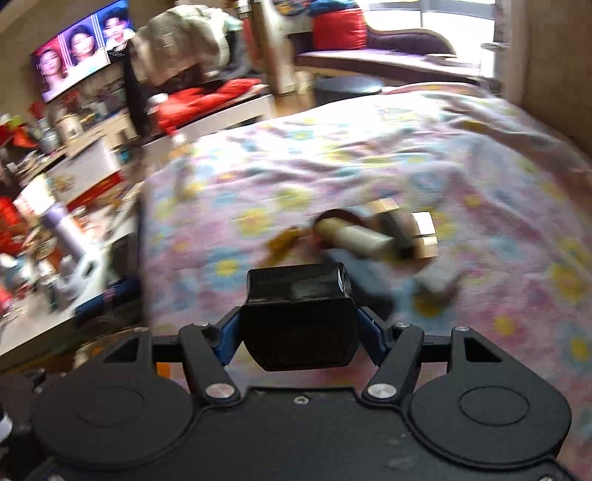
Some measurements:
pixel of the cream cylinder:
(352,235)
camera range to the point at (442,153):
412 millimetres
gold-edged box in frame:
Yep
